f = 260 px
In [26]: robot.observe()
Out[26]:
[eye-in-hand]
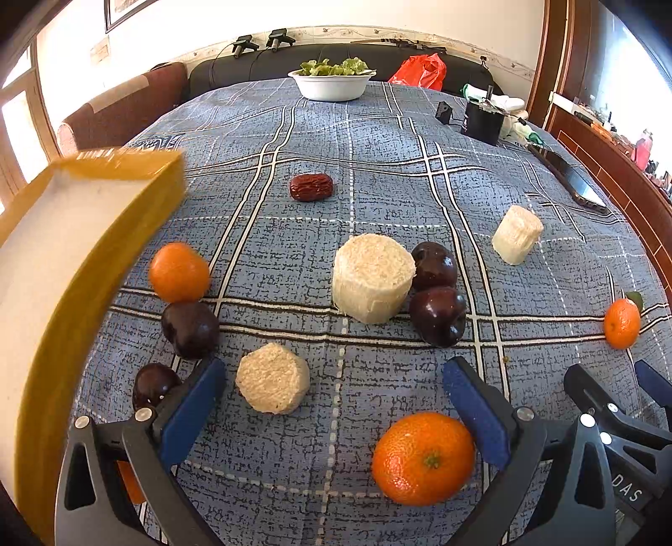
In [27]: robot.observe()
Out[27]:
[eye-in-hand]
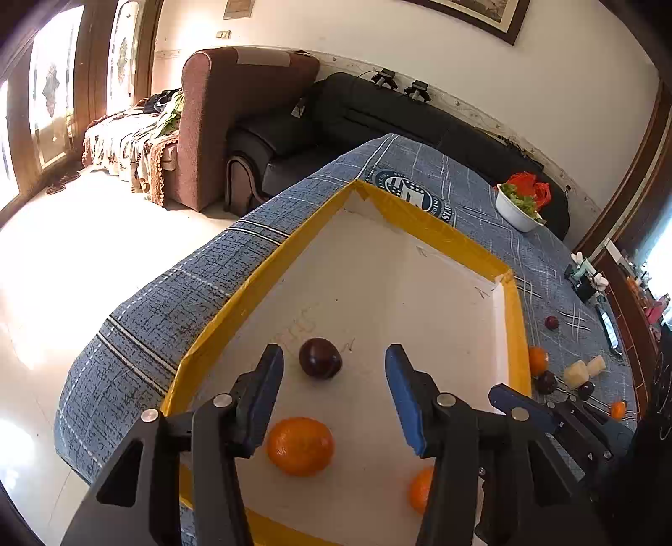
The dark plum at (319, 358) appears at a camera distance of 0.153 m.
